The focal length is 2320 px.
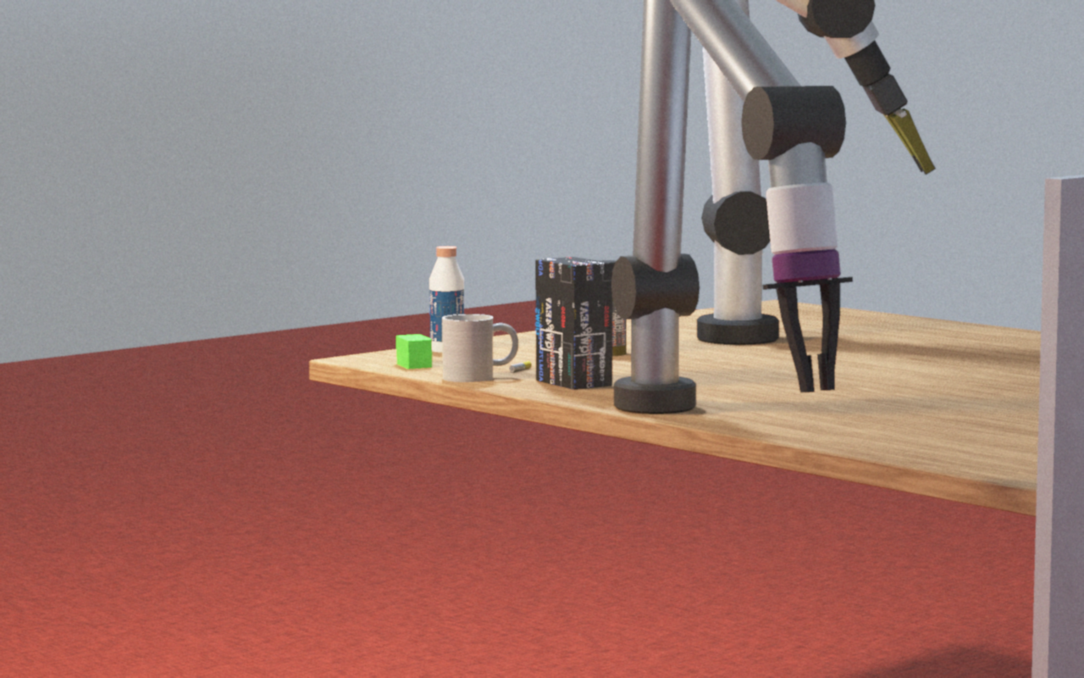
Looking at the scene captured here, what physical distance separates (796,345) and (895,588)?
2388 mm

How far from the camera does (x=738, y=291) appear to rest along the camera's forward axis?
3.542 metres

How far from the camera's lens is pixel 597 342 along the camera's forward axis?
3.134m

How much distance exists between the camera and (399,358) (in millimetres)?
3346

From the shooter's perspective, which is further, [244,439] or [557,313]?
[244,439]

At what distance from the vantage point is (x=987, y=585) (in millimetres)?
4845

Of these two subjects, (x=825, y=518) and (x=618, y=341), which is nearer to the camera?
(x=618, y=341)

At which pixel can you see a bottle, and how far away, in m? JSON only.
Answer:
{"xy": [445, 292], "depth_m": 3.459}

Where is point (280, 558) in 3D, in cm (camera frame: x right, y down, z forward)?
(-57.6, 48.2, 511.1)

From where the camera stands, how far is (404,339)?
3.319 metres

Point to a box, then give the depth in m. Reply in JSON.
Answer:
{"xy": [573, 322], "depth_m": 3.109}

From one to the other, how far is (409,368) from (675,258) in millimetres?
541

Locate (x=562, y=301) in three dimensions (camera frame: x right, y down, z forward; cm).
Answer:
(2.8, -5.1, 312.8)

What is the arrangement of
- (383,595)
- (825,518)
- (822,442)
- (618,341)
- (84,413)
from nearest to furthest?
(822,442) < (618,341) < (383,595) < (825,518) < (84,413)

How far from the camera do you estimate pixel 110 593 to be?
15.766 feet

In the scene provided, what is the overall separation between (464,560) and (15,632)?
1031mm

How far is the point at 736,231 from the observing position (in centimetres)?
351.3

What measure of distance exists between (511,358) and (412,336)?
0.187 meters

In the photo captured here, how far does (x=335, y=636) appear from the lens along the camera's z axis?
4467 millimetres
